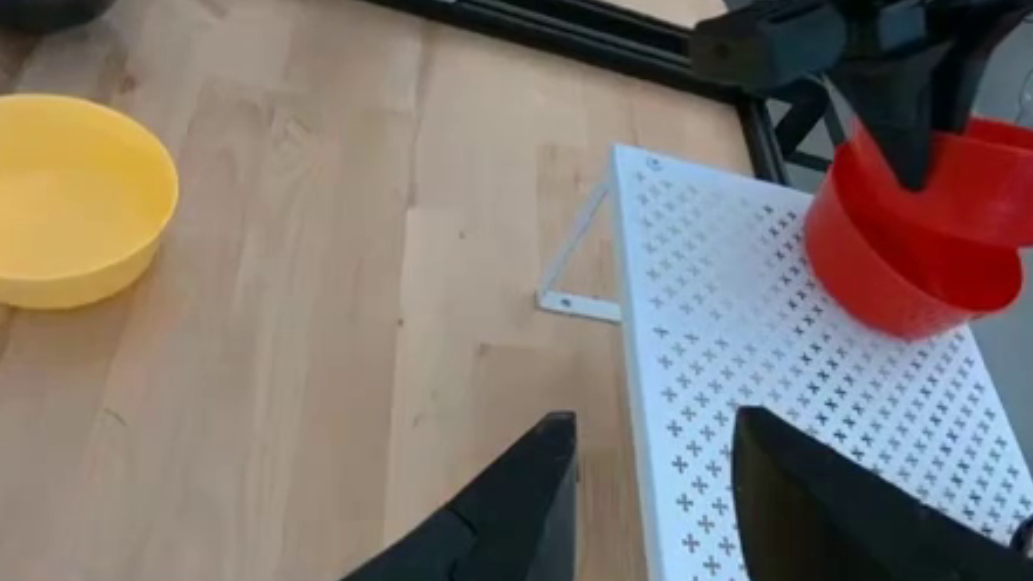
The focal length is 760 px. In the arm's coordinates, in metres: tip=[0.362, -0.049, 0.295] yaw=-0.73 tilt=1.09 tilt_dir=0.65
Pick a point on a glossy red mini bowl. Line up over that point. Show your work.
Glossy red mini bowl: at (975, 169)
Spot straight below the gripper: below the picture
Offset right in the picture ~ 0.192 m
Offset up in the picture ~ 0.200 m
Picture right, in the arm's axes = (cos(yaw), sin(yaw)) = (cos(-0.73), sin(-0.73)) = (0.745, -0.667)
Picture up, in the arm's axes = (-sin(yaw), cos(yaw)) = (0.667, 0.745)
Move = offset right * picture right + offset up * picture up = 0.192 * (0.745, -0.667) + 0.200 * (0.667, 0.745) = (0.276, 0.021) m
Goal = tip + move = (0.362, -0.049) + (0.276, 0.021) = (0.638, -0.028) m
Distance to move = sqrt(0.276**2 + 0.021**2) = 0.277 m
Lined up before moving (within 0.02 m)? 0.277 >= 0.02, so no
